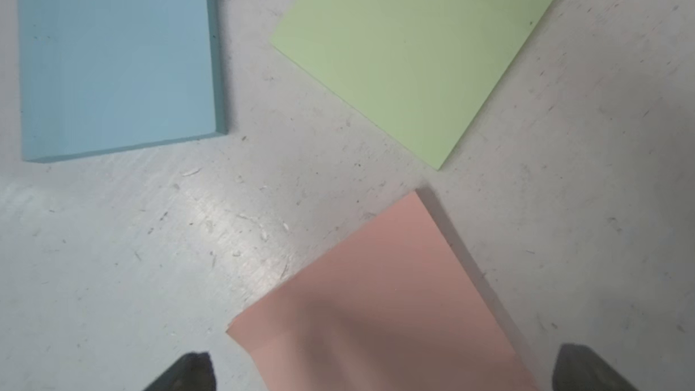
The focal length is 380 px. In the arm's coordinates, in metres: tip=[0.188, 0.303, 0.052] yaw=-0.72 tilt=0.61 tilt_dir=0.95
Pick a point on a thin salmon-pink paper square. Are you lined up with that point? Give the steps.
Thin salmon-pink paper square: at (375, 292)
Spot straight below the gripper: (370, 319)
Offset right in the picture ~ 0.002 m
Offset up in the picture ~ 0.008 m
Picture right, in the arm's axes = (cos(yaw), sin(yaw)) = (cos(-0.72), sin(-0.72)) = (0.752, -0.659)
Picture up, in the arm's axes = (-sin(yaw), cos(yaw)) = (0.659, 0.752)
Move = offset right * picture right + offset up * picture up = 0.002 * (0.752, -0.659) + 0.008 * (0.659, 0.752) = (0.007, 0.005) m
New position = tip + move = (0.188, 0.303) + (0.007, 0.005) = (0.195, 0.308) m
Length of the move = sqrt(0.007**2 + 0.005**2) = 0.009 m
Lined up (within 0.02 m)? 0.009 < 0.02, so yes
